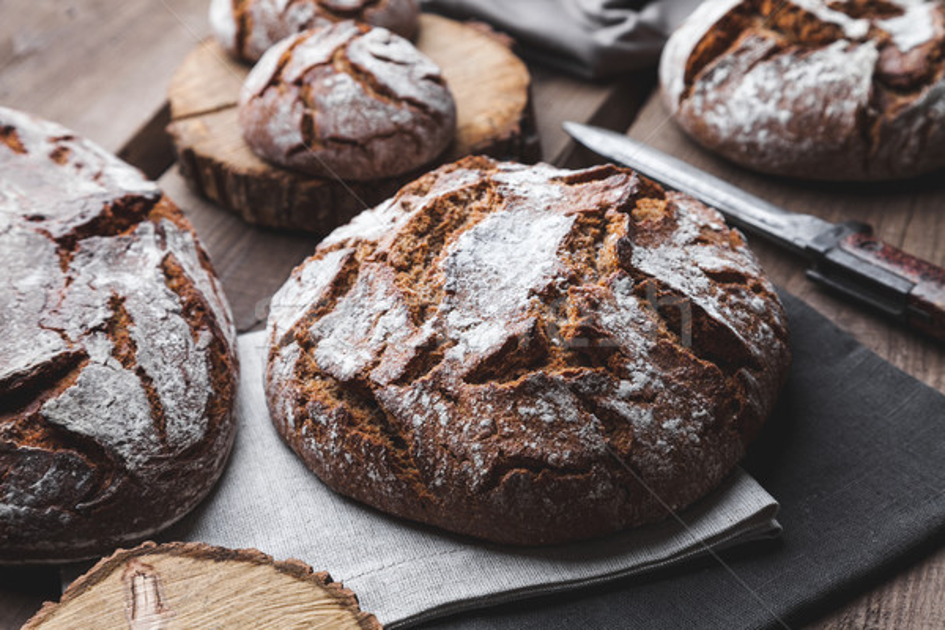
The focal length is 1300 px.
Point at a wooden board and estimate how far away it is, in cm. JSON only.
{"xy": [339, 200], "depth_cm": 73.1}
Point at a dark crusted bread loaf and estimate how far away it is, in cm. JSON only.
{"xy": [526, 352], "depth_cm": 54.3}
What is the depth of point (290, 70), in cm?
71.3
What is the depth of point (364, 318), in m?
0.571
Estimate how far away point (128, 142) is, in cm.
82.1
